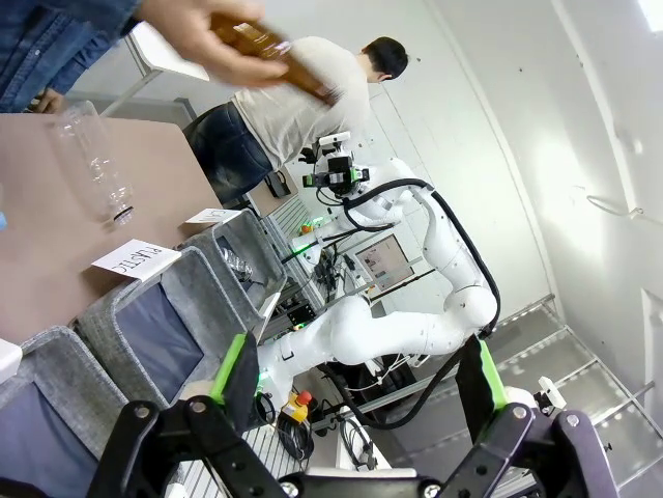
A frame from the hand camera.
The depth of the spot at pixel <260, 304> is three feet.
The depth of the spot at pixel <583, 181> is seven feet.
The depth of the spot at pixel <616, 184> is six feet.
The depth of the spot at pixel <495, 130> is eleven feet.
